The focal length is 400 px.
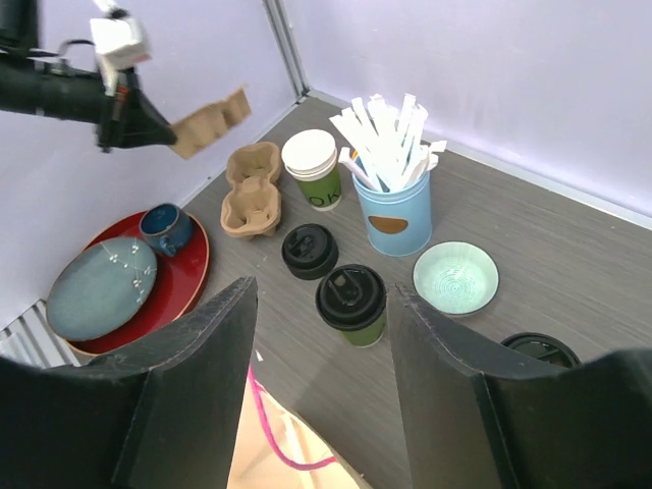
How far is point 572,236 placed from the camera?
1.930 feet

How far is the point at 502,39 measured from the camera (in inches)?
21.85

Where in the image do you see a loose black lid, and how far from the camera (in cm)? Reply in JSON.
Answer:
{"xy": [309, 251], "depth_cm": 63.2}

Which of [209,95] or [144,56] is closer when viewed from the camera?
[144,56]

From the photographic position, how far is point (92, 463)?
0.174 feet

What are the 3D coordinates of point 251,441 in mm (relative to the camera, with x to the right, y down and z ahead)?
(-96, 248, 498)

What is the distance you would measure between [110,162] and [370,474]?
684 mm

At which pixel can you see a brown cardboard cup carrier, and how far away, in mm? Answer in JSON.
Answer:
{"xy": [209, 120], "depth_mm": 578}

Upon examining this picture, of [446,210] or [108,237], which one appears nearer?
[446,210]

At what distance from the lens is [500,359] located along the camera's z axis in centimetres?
7.6

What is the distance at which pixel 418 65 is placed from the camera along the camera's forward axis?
0.694m

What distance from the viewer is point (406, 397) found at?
0.113m

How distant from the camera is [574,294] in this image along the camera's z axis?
0.540m

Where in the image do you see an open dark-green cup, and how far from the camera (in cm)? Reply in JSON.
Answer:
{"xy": [311, 168], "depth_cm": 62.1}

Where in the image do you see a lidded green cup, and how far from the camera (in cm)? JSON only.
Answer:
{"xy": [351, 304], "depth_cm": 47.8}

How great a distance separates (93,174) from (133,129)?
0.307m

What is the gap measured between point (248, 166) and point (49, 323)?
1.470 feet

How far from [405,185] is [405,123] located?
0.087 metres

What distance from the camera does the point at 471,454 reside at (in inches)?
2.65

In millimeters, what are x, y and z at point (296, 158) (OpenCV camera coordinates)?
(-49, -136, 636)

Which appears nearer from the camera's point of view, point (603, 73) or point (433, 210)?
point (603, 73)
